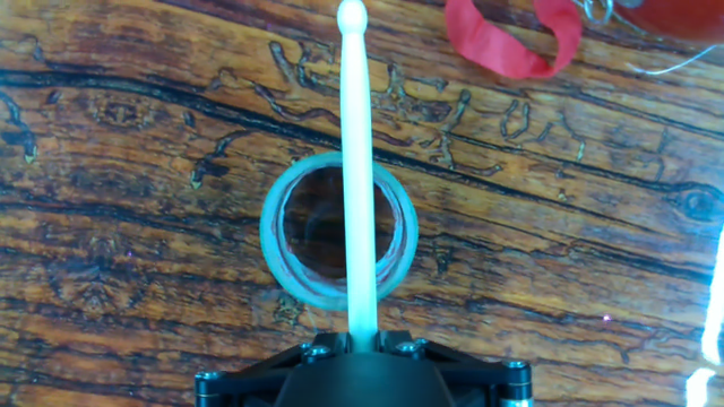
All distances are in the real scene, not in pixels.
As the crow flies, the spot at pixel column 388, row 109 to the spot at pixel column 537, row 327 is 18 centimetres.
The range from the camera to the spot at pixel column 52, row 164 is 32 centimetres.
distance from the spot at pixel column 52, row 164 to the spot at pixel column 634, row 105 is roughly 37 centimetres
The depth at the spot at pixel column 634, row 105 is 34 centimetres.
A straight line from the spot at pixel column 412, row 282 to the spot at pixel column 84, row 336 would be 21 centimetres long.
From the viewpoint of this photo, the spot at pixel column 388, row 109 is 33 centimetres away.
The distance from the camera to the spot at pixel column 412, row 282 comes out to 34 centimetres.
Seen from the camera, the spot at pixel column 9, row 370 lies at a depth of 32 centimetres.
